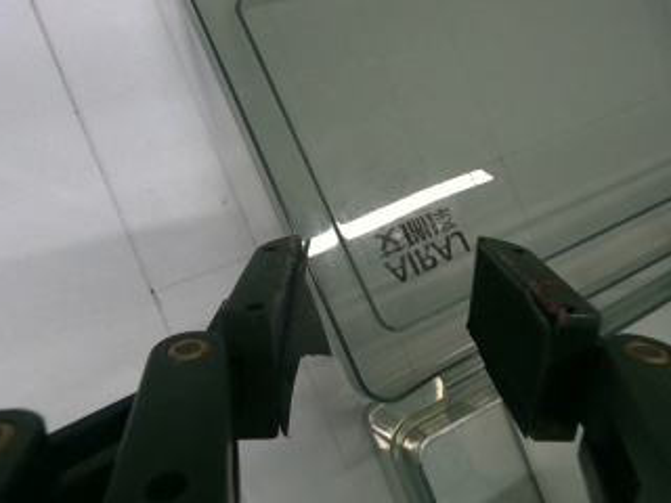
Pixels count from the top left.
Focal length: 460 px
The camera is separated from the spot at (546, 149) by 16.5 cm.
The range from the camera to the printed lettering @ (426, 258) is 14.7 cm.
In the comparison between the spot at (399, 38) and the spot at (126, 319), the closer to the camera is the spot at (126, 319).
